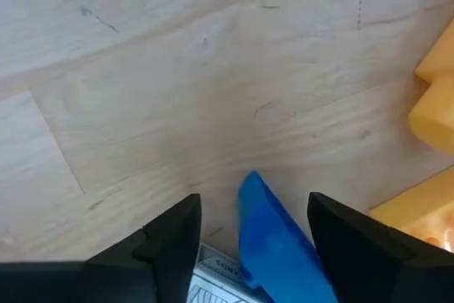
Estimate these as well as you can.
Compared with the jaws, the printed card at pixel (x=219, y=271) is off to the left.
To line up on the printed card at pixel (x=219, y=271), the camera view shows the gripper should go down.
